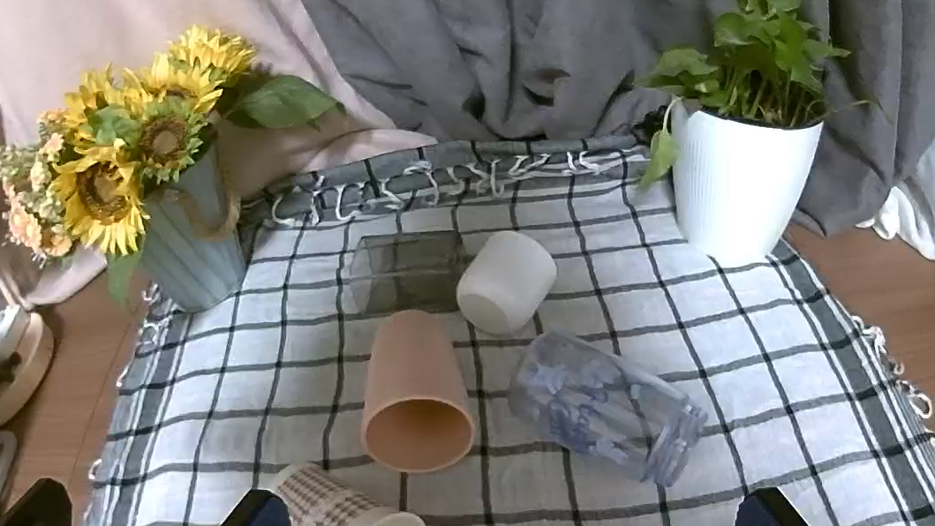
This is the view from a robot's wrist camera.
1. If a pointer landed on the sunflower vase when it was meant for the potted plant, which direction would correct it, left or right?
right
2. In a frame centered on the sunflower vase with image x pointing right, is the x coordinate of the potted plant negative or positive?
positive
